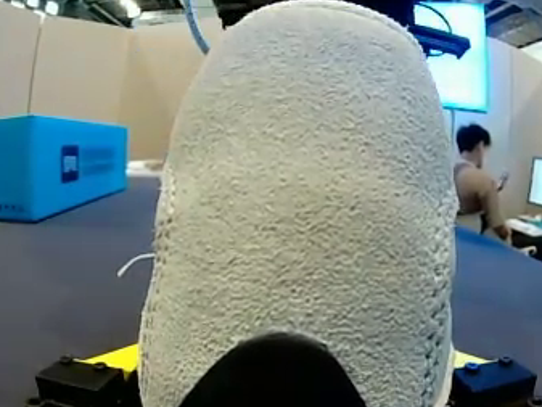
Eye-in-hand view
**Is the point at (x=500, y=163) nearer to the camera than the point at (x=219, y=142), or the other way round?**
the point at (x=219, y=142)

**what is distance of the point at (x=348, y=121) to the camera**
6.4 centimetres

**What's the distance to the point at (x=232, y=73) from the camera position?**
6.9 centimetres

**what is distance of the point at (x=293, y=26) to the camera**
6.9 centimetres

**Is the point at (x=135, y=18) farther from the camera than the point at (x=39, y=340)?**
yes

